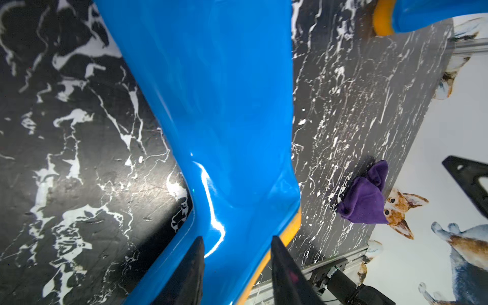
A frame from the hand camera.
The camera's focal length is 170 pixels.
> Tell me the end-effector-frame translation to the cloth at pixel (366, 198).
right by 30.5 cm, down by 19.2 cm and forward by 25.0 cm
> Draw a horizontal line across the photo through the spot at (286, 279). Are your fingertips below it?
no
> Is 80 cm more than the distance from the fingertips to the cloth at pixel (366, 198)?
yes
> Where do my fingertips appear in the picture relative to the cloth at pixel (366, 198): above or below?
below
